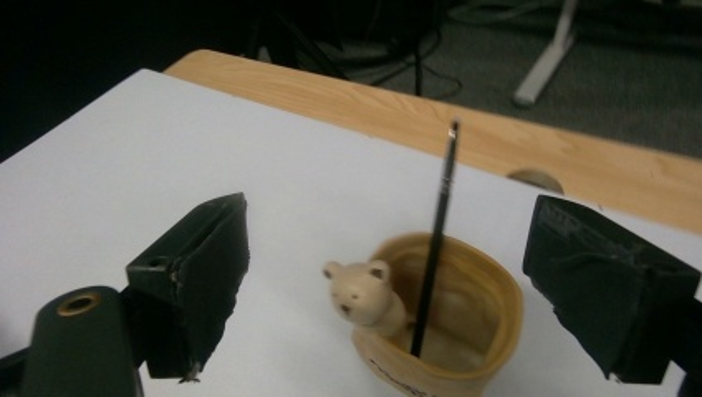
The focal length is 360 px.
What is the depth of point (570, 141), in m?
0.34
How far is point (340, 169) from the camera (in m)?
0.34
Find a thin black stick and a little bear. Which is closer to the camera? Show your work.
Thin black stick: pixel (437, 237), depth ≈ 18.6 cm
Little bear: pixel (366, 301), depth ≈ 14.7 cm
Comparison: 14.7 < 18.6
Closer: little bear
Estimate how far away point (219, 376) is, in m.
0.23
